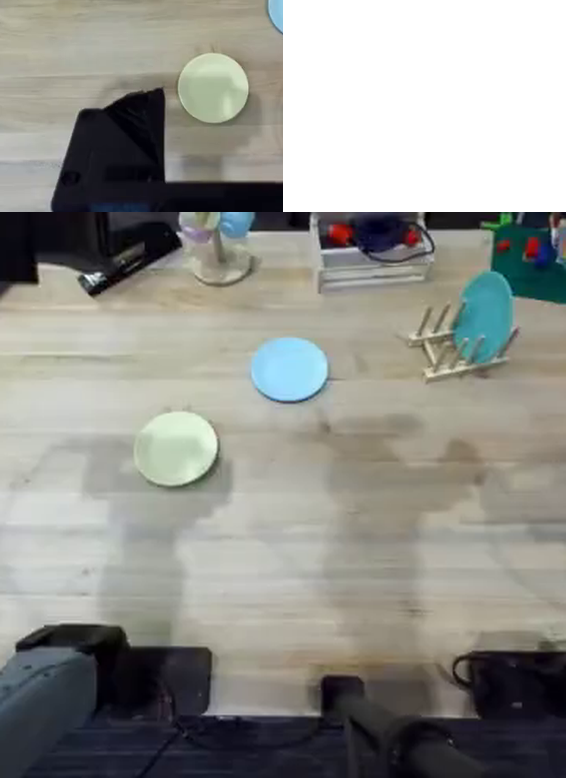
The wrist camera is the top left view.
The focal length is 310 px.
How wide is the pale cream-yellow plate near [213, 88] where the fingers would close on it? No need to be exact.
It measures about 12 cm.
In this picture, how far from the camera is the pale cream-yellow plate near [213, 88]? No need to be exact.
Close to 51 cm.
